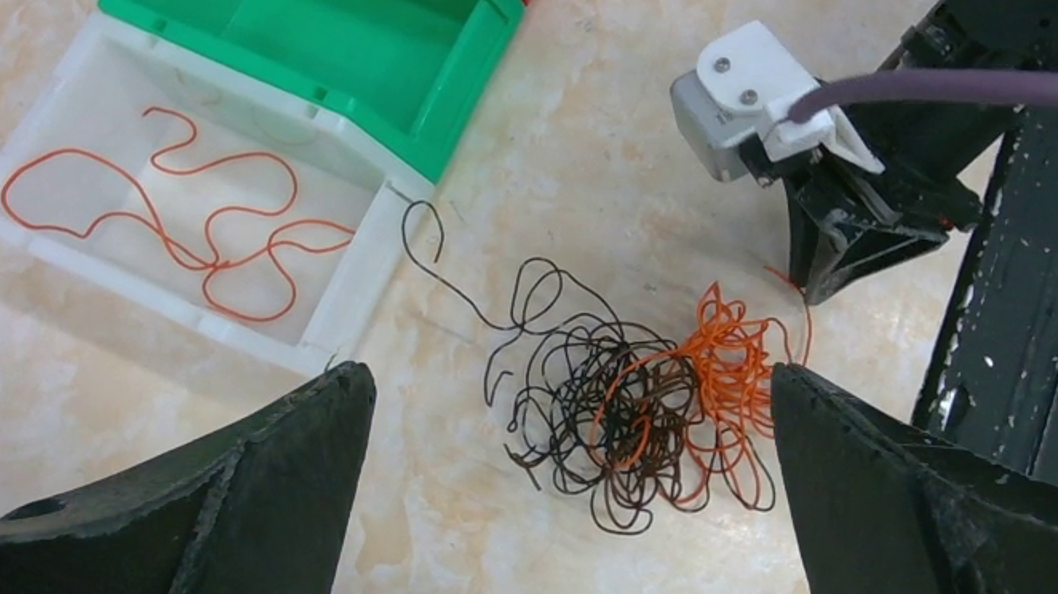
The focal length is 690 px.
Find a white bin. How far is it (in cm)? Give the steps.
Pixel: (127, 74)
Endpoints: (29, 113), (389, 279)
Size in the image = √((389 - 29)² + (279 - 113)²) = 396 px
Physical size ≈ 18.6 cm
Depth = focal length · physical size / size in the image = 690 · 18.6 / 396 = 32.4 cm
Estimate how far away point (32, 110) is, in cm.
32.8
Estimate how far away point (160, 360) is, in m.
0.383
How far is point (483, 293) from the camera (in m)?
0.397
